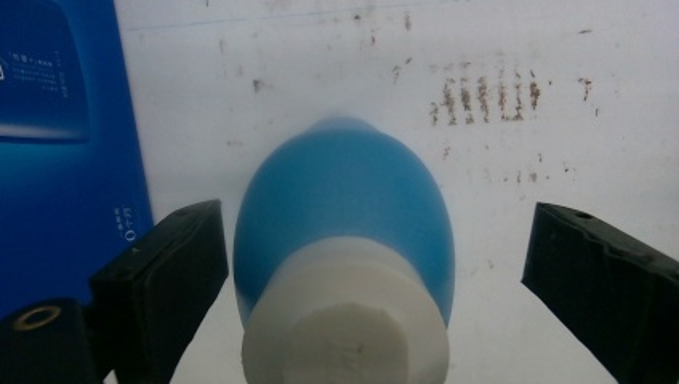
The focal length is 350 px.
what is distance between pixel (458,264) and pixel (497,71)
Give it in inches. Just the number.
Answer: 5.3
Pixel (465,328) closer than pixel (223,92)? Return a boolean.
Answer: False
Camera distance of pixel (578,20)? Give it in inches. Just the number.
Answer: 8.5
Taking pixel (77,266) as the reference, how far behind it is pixel (497,71) in depth? Give it in inches. Just the number.
Answer: 2.0
